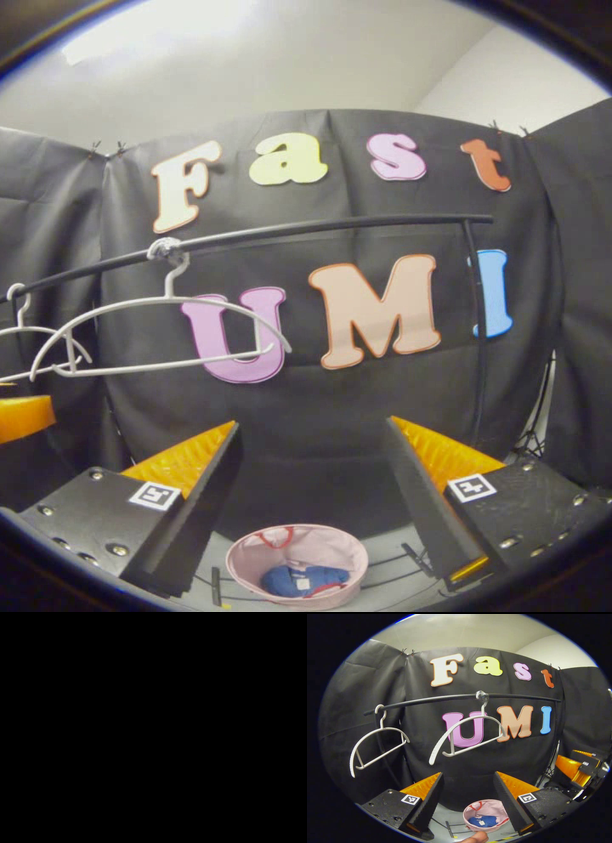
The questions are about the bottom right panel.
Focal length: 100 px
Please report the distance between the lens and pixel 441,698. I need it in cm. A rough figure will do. 29 centimeters.
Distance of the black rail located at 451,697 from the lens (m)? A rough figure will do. 0.29 meters.
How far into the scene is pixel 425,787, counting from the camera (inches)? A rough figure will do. 4 inches.
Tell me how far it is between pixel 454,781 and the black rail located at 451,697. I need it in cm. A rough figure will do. 75 centimeters.
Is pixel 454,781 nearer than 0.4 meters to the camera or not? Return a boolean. False
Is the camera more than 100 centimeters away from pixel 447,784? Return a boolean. False
